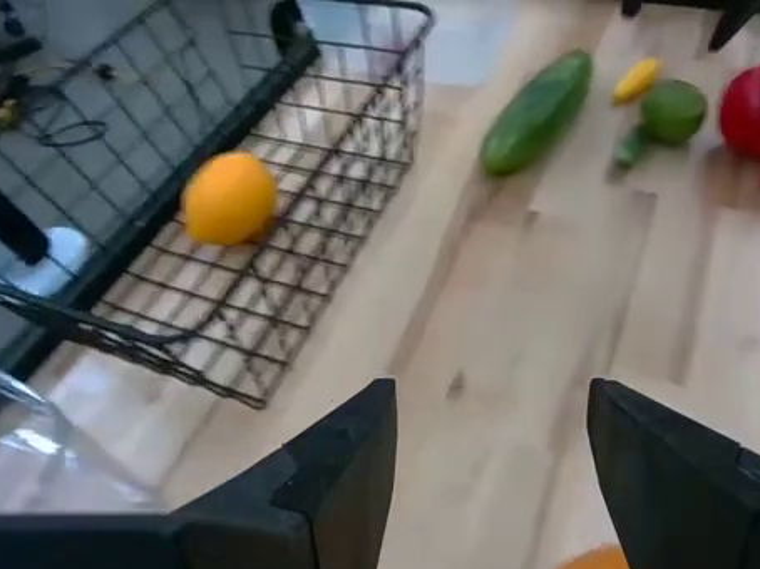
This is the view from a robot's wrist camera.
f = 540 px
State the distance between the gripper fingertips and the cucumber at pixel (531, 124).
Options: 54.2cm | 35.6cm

35.6cm

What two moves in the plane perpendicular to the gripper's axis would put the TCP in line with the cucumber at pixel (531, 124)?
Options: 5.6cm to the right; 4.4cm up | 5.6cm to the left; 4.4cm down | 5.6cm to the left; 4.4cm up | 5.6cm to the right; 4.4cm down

5.6cm to the right; 4.4cm up

